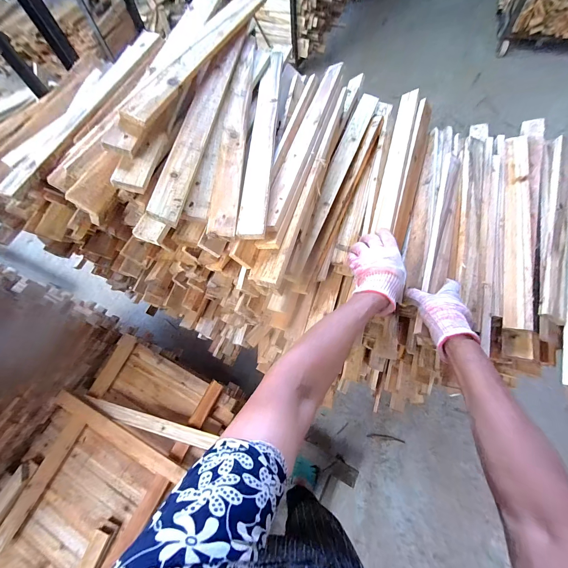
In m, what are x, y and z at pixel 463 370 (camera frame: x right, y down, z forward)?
(0.250, 0.121, 0.375)

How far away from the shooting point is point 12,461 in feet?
2.78

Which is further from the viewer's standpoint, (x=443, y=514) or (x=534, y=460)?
(x=443, y=514)

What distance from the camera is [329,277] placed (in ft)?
1.89

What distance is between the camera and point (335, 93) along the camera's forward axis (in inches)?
23.44

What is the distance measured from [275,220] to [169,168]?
6.94 inches

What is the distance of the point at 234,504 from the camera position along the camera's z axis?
0.627 ft

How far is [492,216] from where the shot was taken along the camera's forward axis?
0.60m

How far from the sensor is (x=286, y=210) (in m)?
0.45

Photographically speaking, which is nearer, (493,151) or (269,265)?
(269,265)

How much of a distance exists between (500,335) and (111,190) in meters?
0.75

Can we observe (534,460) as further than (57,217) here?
No

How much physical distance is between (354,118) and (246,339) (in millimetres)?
717

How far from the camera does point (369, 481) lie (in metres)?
1.18

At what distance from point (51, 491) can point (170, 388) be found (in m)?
0.43

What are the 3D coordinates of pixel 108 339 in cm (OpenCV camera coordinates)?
(-66.4, 21.1, 101.5)

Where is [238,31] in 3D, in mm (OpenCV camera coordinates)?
(-94, -525, 559)

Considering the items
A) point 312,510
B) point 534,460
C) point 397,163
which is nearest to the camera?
point 534,460

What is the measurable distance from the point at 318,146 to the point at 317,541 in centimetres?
86.4

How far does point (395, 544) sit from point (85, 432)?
1.25 meters

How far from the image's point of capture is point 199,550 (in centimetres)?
16.6

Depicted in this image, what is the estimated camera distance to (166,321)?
1501 mm

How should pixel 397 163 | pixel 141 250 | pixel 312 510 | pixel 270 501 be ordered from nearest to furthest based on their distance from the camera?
pixel 270 501 → pixel 141 250 → pixel 397 163 → pixel 312 510
